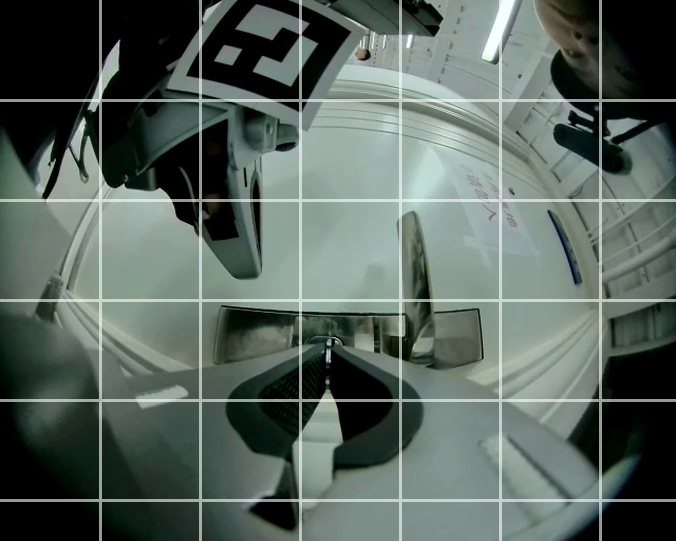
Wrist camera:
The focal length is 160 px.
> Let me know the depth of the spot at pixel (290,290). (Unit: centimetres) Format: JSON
{"answer_cm": 18.1}
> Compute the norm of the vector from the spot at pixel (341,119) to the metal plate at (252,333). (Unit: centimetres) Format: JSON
{"answer_cm": 53.3}
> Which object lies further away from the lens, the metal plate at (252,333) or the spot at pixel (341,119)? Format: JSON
{"answer": "spot at pixel (341,119)"}
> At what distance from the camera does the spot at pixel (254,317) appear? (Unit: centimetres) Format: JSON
{"answer_cm": 16.5}
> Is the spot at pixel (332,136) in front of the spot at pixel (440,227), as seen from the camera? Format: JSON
{"answer": false}
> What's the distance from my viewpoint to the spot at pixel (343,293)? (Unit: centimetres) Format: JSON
{"answer_cm": 18.2}
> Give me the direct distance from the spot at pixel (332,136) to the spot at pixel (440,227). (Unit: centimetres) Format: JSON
{"answer_cm": 30.8}
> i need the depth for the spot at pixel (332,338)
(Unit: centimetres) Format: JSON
{"answer_cm": 15.8}
